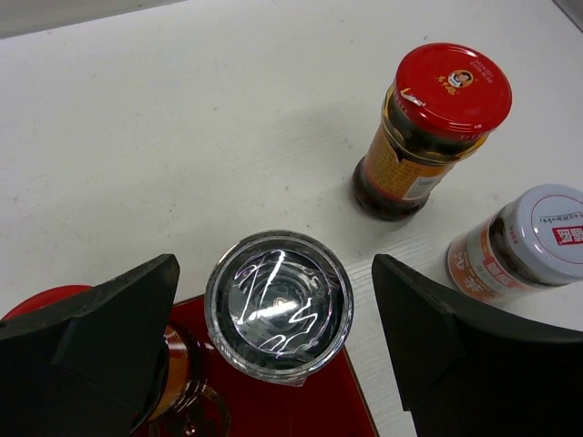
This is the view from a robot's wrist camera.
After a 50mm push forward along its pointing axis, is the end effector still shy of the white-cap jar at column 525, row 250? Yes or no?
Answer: No
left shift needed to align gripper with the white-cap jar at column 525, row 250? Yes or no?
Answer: No
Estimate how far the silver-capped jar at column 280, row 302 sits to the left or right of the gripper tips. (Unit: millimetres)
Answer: right 3
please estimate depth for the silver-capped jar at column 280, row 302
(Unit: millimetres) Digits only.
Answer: 147
